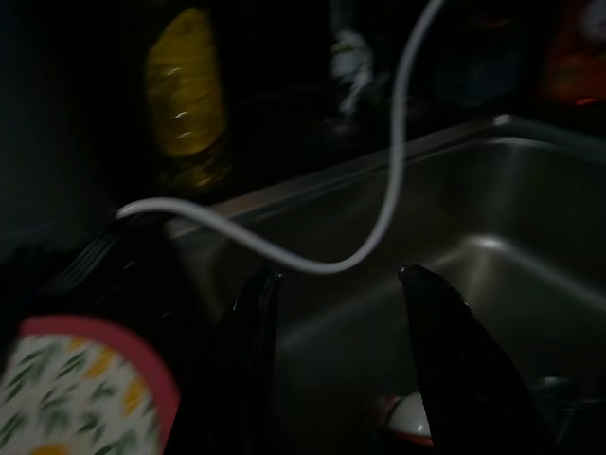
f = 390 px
* **measured distance point <311, 374> to point <573, 49> (meters):** 0.53
* **depth separation point <166, 116> to point <311, 374> (meters):** 0.08
* **camera-to-point <573, 49> distance (meters):** 0.50
